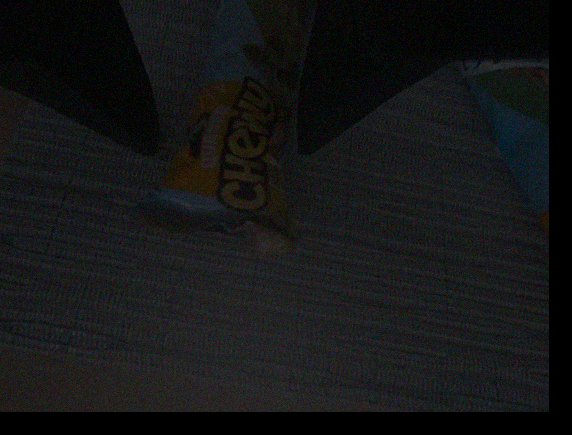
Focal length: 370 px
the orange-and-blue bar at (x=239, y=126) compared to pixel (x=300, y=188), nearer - The orange-and-blue bar at (x=239, y=126).
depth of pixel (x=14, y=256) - 9.1 centimeters.
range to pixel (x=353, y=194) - 11.3 centimeters.
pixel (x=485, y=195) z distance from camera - 12.2 centimeters.
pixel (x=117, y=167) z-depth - 10.3 centimeters.
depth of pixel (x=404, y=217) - 11.3 centimeters.
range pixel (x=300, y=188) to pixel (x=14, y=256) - 7.8 centimeters.
